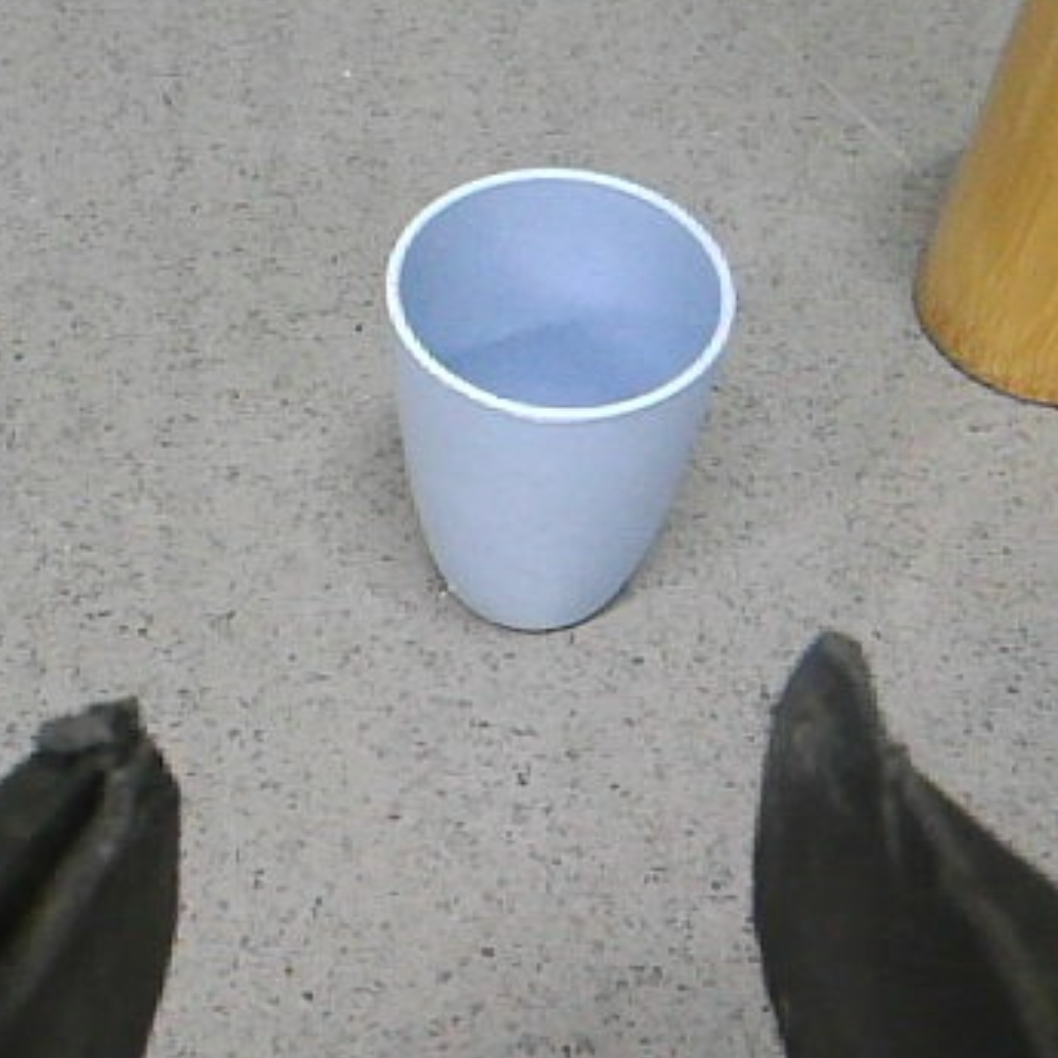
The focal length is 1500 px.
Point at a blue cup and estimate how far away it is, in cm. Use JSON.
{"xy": [562, 308], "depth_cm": 38.2}
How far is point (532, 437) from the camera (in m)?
0.316
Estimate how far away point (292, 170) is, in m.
0.517
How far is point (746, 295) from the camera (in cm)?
48.6
